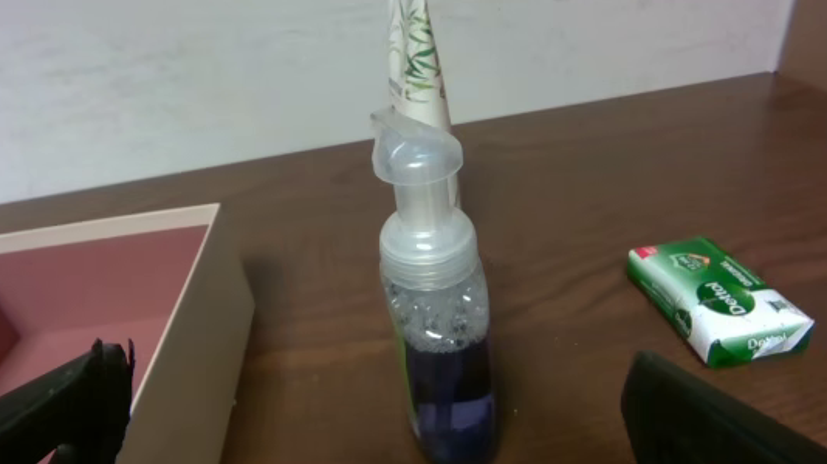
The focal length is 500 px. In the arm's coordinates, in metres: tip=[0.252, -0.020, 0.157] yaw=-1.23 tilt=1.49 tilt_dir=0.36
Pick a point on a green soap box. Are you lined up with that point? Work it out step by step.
Green soap box: pixel (739, 322)
Where the gripper would land if it went straight down: below the image
Gap right in the image ≈ 0.174 m
Gap up in the image ≈ 0.142 m
Image right, in the arm's axes = (cos(yaw), sin(yaw)) = (cos(-1.23), sin(-1.23)) = (0.334, -0.942)
Image up, in the arm's axes = (-sin(yaw), cos(yaw)) = (0.942, 0.334)
Move = gap right × image right + gap up × image up = 0.174 × (0.334, -0.942) + 0.142 × (0.942, 0.334) = (0.192, -0.116) m
New position = tip + move = (0.252, -0.020) + (0.192, -0.116) = (0.444, -0.136) m
Length of the move = √(0.192² + (-0.116)²) = 0.224 m
Lined up (within 0.02 m)? 0.224 ≥ 0.02, so no
